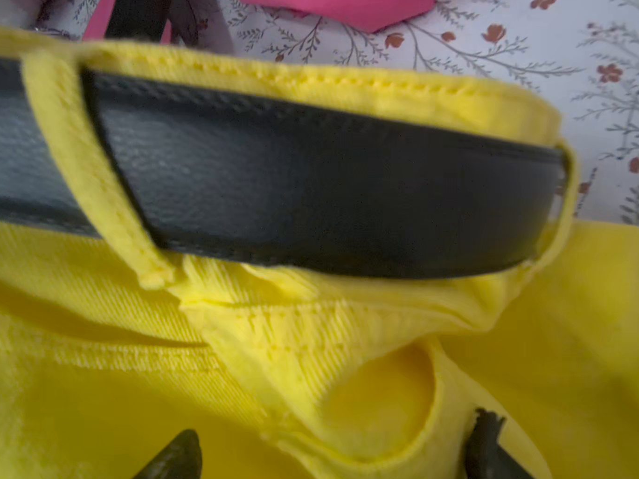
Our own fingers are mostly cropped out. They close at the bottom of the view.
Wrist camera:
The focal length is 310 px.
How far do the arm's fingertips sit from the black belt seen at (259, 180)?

The straight-line distance between the gripper tips and the black belt seen at (259, 180) is 3.0 inches.

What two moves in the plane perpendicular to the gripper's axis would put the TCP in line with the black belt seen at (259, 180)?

The sideways and vertical offset from the gripper's axis to the black belt seen at (259, 180) is 0.7 inches to the left and 2.9 inches up.

